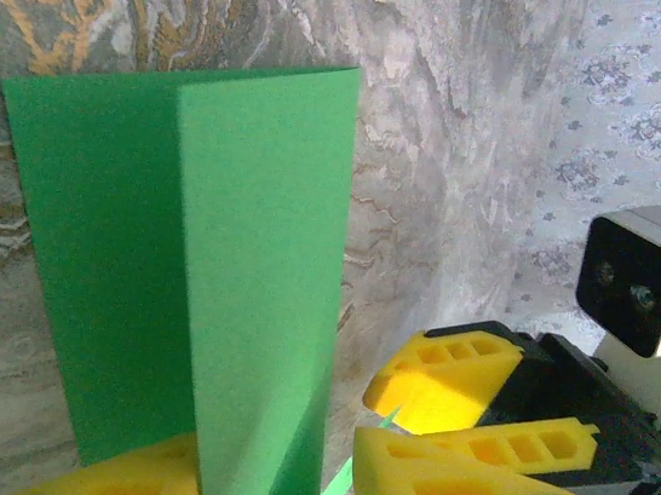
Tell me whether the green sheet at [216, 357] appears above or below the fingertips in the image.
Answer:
above
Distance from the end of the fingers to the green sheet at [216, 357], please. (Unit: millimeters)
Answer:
35 mm
